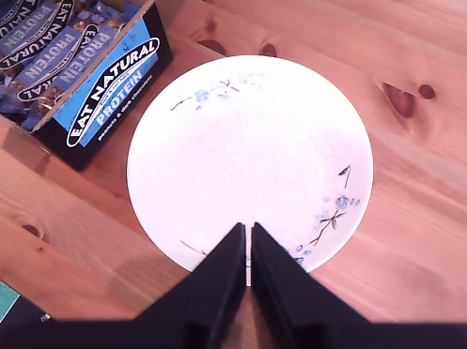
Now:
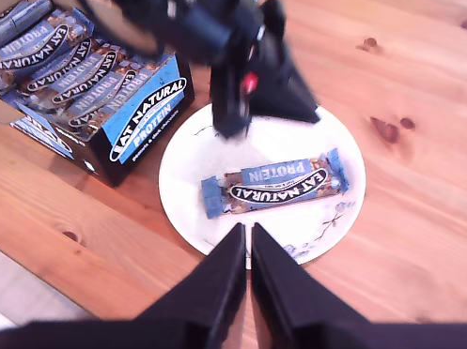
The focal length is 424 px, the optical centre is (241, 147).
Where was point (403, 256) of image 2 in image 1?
[412, 258]
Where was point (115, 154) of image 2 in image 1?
[73, 138]
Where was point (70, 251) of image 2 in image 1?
[31, 249]
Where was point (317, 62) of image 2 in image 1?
[322, 10]
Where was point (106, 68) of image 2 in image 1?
[61, 22]
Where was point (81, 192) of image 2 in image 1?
[41, 177]
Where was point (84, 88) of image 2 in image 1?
[34, 50]
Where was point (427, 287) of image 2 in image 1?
[436, 295]
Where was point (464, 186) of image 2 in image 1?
out of view
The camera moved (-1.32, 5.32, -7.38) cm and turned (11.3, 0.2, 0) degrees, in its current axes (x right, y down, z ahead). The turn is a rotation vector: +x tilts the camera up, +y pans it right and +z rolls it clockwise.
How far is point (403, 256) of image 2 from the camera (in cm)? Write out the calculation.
In image 1: (412, 258)
Lens distortion: small
Corrected for the turn = (412, 258) rotated by (-11.3, -0.2, 0) degrees = (423, 353)
Parallax in y = 353 - 256 = 97 px
Pixels from centre = 353 - 147 = 206 px
Depth = (focal length * move down - pixels from centre * move ahead) / parallax = (424 * 5.32 - 206 * (-7.38)) / 97 = (2255.68 - (-1520.28)) / 97 = 3775.96 / 97 = 38.9 cm
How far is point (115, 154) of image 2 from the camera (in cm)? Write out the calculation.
In image 1: (73, 138)
Lens distortion: small
Corrected for the turn = (73, 138) rotated by (-11.3, -0.2, 0) degrees = (69, 222)
Parallax in y = 222 - 154 = 68 px
Pixels from centre = 222 - 147 = 75 px
Depth = (focal length * move down - pixels from centre * move ahead) / parallax = (424 * 5.32 - 75 * (-7.38)) / 68 = (2255.68 - (-553.5)) / 68 = 2809.18 / 68 = 41.3 cm
